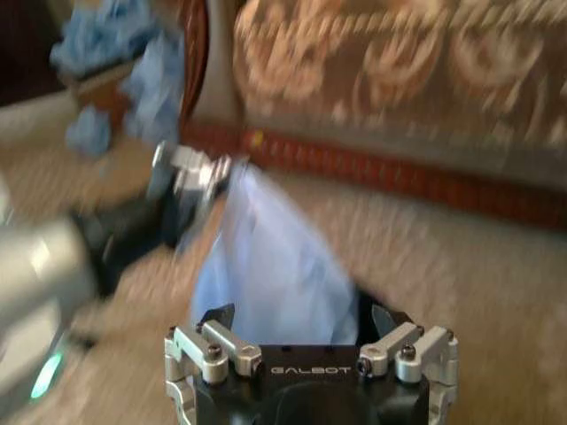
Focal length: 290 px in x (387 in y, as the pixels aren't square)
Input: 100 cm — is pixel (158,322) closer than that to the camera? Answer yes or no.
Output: yes
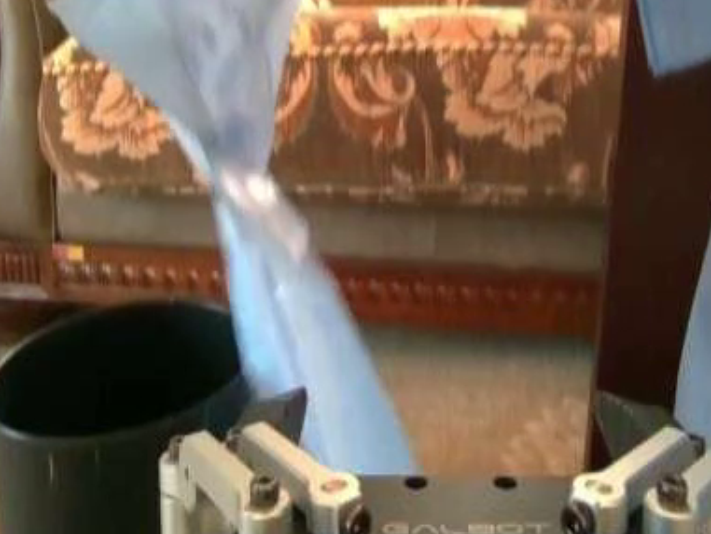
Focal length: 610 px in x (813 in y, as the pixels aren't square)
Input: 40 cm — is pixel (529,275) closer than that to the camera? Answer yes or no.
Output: no
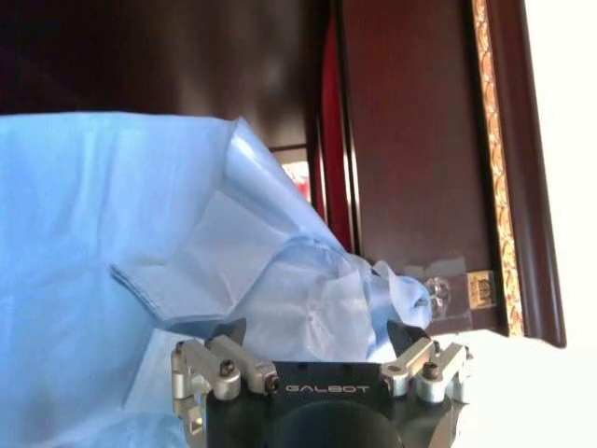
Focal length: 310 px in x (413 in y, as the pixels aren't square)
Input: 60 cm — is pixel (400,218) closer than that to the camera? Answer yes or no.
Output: yes
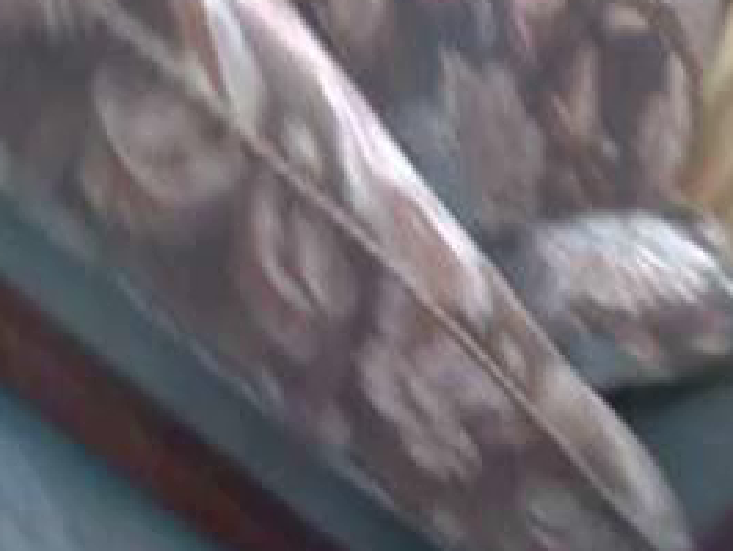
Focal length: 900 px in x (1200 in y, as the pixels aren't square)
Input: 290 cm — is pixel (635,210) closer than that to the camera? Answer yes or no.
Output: yes
